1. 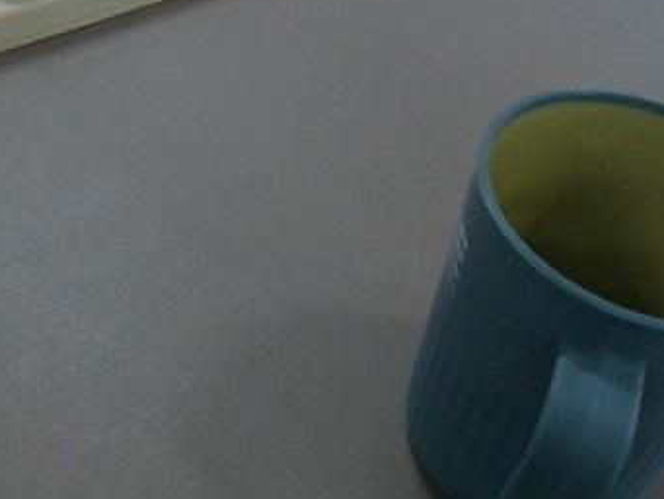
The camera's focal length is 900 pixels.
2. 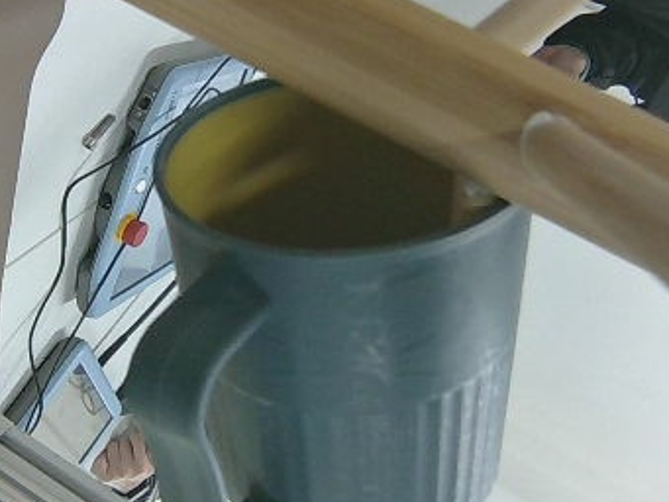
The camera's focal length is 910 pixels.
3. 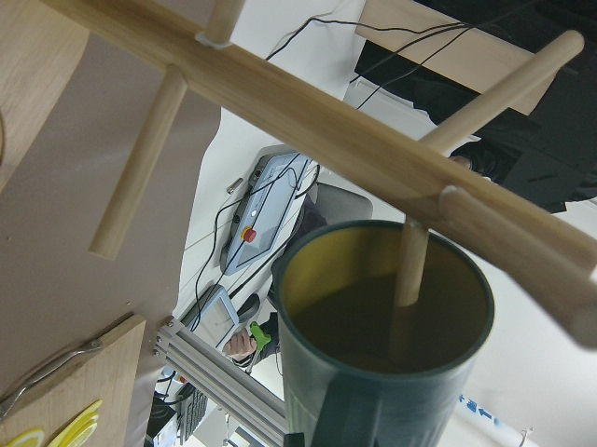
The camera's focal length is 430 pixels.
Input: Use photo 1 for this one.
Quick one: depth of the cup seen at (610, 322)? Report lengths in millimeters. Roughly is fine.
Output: About 176 mm from the camera.
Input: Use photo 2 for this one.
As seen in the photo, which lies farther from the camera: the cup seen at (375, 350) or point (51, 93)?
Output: It's point (51, 93).
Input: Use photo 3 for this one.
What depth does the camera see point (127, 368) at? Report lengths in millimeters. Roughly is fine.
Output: Maybe 564 mm.
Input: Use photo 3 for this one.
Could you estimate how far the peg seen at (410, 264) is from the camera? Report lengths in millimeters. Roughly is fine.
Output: Estimated at 161 mm.
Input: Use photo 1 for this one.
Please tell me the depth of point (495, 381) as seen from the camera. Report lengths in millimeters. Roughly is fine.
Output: Roughly 209 mm.
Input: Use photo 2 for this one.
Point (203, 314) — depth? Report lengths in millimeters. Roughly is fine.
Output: Looks like 165 mm.
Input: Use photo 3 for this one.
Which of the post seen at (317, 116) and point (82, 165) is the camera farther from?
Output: That's point (82, 165).
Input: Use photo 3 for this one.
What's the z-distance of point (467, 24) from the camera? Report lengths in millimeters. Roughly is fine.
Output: Maybe 852 mm.
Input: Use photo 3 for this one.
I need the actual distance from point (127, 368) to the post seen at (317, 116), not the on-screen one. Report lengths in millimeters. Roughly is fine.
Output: Just about 519 mm.
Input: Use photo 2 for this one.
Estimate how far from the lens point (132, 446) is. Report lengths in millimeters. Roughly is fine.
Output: Depth: 1448 mm.
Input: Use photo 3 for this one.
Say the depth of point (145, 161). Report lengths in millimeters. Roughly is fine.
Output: I'd estimate 167 mm.
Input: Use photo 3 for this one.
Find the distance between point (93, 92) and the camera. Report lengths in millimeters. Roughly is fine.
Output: Roughly 306 mm.
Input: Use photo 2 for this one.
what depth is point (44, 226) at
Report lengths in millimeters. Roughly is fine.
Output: It's about 823 mm away.
